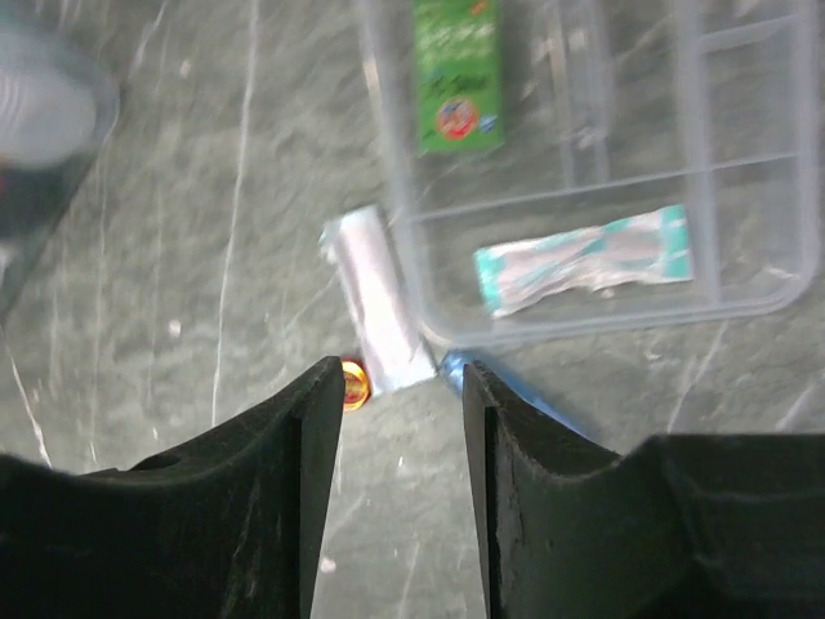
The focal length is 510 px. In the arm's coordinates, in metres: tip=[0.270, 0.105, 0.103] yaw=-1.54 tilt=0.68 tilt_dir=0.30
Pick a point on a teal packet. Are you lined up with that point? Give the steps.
Teal packet: pixel (640, 248)
Where the gripper would land if lowered straight down: (458, 296)
Gap right in the picture ≈ 0.078 m
Gap up in the picture ≈ 0.026 m
Picture right, in the arm's axes = (cos(yaw), sin(yaw)) = (cos(-1.54), sin(-1.54)) = (0.031, -1.000)
Picture up, in the arm's axes = (-sin(yaw), cos(yaw)) = (1.000, 0.031)
Move = gap right × picture right + gap up × picture up = 0.078 × (0.031, -1.000) + 0.026 × (1.000, 0.031) = (0.028, -0.077) m
Target = tip + move = (0.270, 0.105) + (0.028, -0.077) = (0.298, 0.028) m
Distance to move = √(0.028² + (-0.077)²) = 0.082 m
Lined up (within 0.02 m)? 0.082 ≥ 0.02, so no
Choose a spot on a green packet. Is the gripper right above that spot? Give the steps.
Green packet: pixel (456, 31)
Where the gripper would land if lowered straight down: (458, 296)
Gap right in the picture ≈ 0.001 m
Gap up in the picture ≈ 0.108 m
Picture right, in the arm's axes = (cos(yaw), sin(yaw)) = (cos(-1.54), sin(-1.54)) = (0.031, -1.000)
Picture up, in the arm's axes = (-sin(yaw), cos(yaw)) = (1.000, 0.031)
Move = gap right × picture right + gap up × picture up = 0.001 × (0.031, -1.000) + 0.108 × (1.000, 0.031) = (0.108, 0.002) m
Target = tip + move = (0.270, 0.105) + (0.108, 0.002) = (0.378, 0.107) m
Distance to move = √(0.108² + 0.002²) = 0.108 m
Lined up (within 0.02 m)? 0.108 ≥ 0.02, so no
